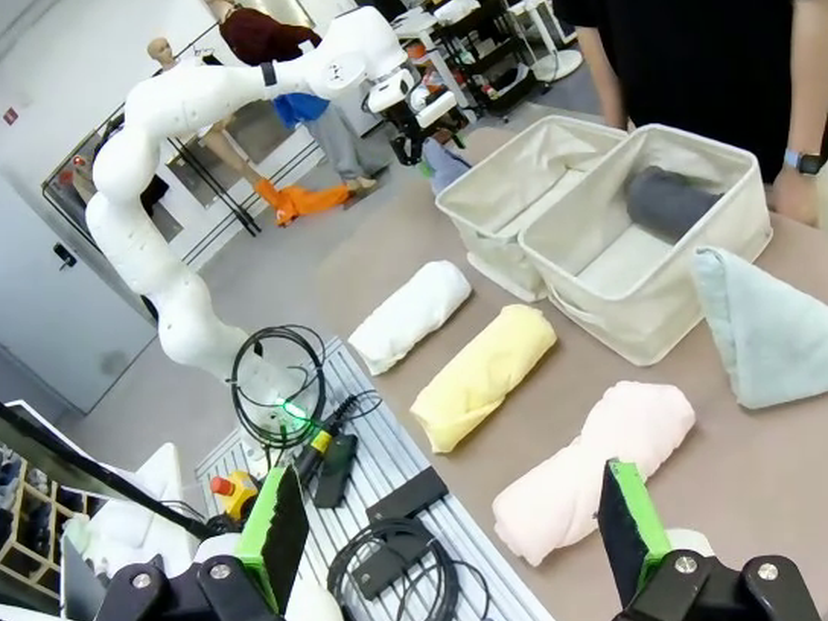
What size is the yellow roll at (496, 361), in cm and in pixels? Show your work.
Physical size ≈ 21.2 cm
Endpoints: (426, 430), (543, 316)
Size in the image = √((543 - 426)² + (430 - 316)²) = 163 px
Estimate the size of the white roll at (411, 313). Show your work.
Physical size ≈ 20.9 cm
Endpoints: (362, 358), (459, 271)
Size in the image = √((459 - 362)² + (358 - 271)²) = 130 px
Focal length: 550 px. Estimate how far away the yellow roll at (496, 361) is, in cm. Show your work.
Distance = focal length × physical size / size in the image = 550 × 21.2 / 163 = 71.5 cm
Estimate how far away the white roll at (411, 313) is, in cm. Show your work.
Distance = focal length × physical size / size in the image = 550 × 20.9 / 130 = 88.4 cm
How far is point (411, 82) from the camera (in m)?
0.895
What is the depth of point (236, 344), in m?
1.032
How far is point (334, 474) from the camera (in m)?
1.002
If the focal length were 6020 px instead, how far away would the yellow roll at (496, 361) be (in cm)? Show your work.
Distance = focal length × physical size / size in the image = 6020 × 21.2 / 163 = 783.0 cm
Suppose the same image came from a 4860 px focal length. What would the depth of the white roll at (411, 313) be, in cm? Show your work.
Distance = focal length × physical size / size in the image = 4860 × 20.9 / 130 = 781.3 cm
